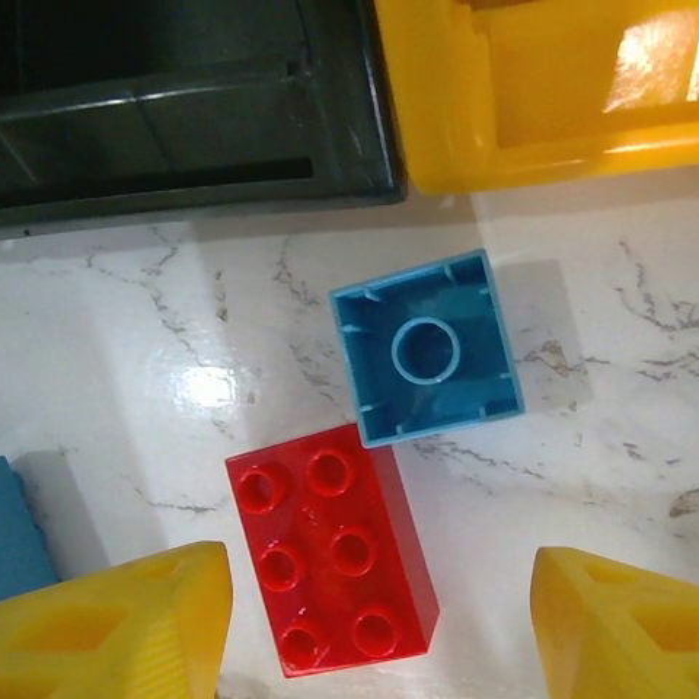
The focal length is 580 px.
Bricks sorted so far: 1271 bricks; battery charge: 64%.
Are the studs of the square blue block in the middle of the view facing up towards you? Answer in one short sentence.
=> No, the square blue block is upside down, with its hollow underside facing up.
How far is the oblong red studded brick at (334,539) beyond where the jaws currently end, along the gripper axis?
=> Around 0.018 metres.
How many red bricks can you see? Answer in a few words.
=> Just one red brick.
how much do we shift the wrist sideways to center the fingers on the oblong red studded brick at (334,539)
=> Left by 0.010 metres.
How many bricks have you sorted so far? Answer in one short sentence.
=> I have sorted 1271 bricks so far.
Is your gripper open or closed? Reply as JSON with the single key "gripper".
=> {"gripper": "open"}
